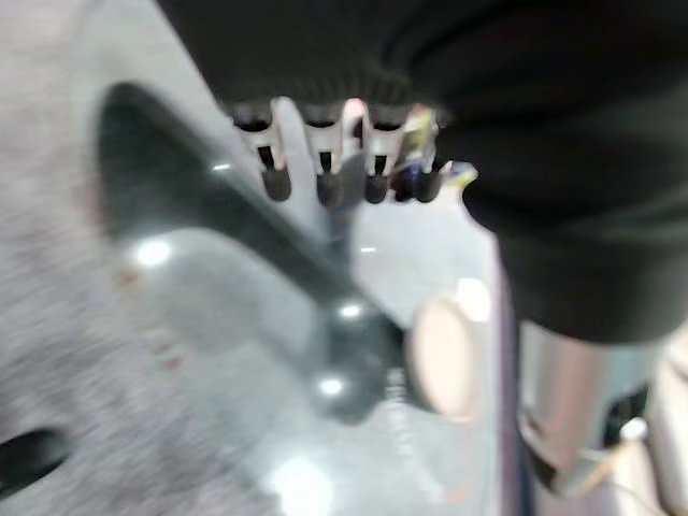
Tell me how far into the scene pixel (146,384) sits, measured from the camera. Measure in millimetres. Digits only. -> 598
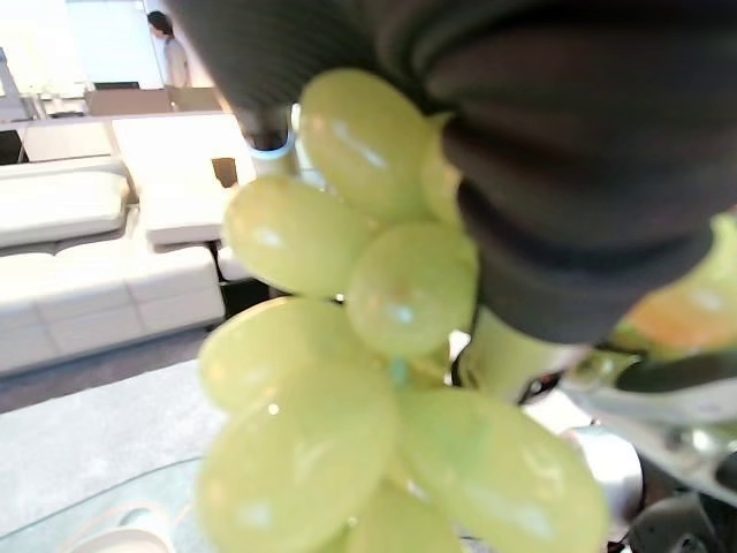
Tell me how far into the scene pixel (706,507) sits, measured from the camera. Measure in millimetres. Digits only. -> 218
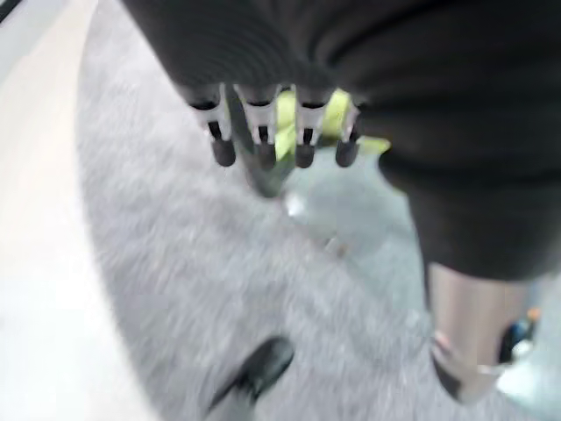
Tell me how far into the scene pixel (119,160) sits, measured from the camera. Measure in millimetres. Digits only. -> 694
